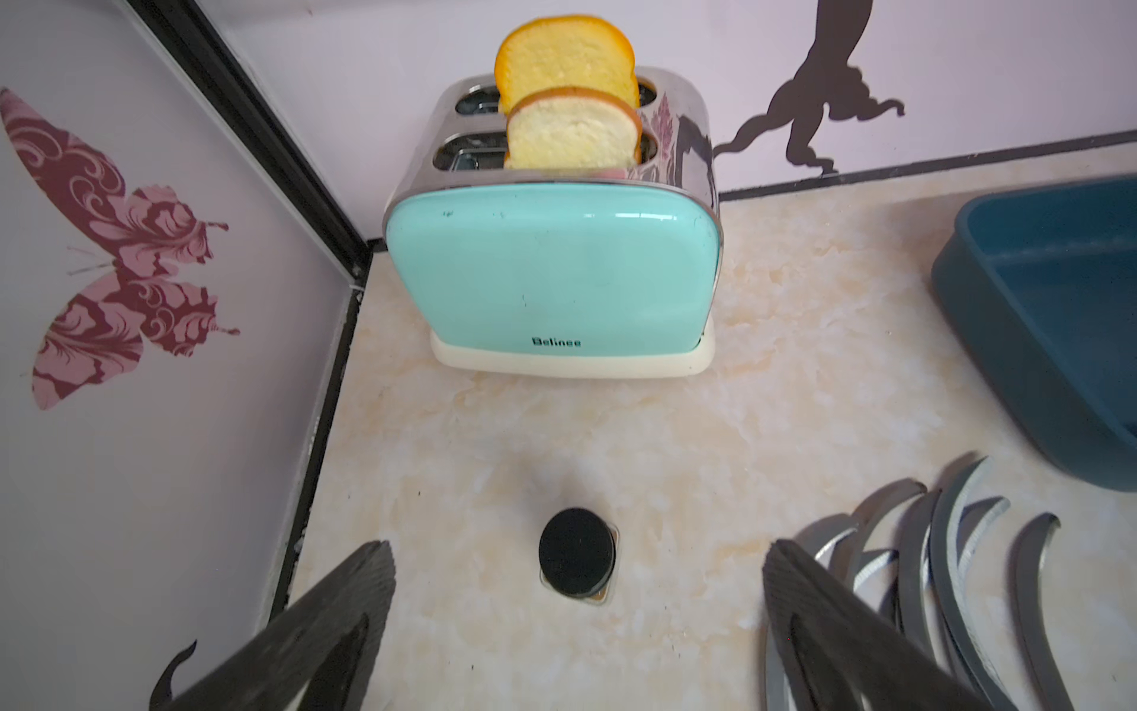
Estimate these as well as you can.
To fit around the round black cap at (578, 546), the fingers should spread 4.2 cm.
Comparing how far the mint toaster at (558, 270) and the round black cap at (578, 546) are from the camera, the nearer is the round black cap.
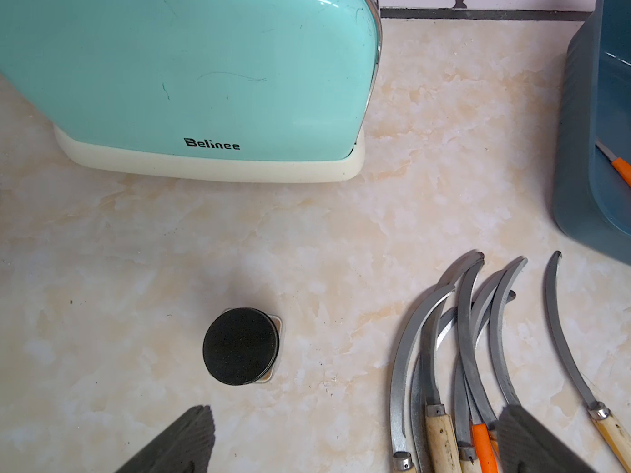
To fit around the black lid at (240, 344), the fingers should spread 4.2 cm.
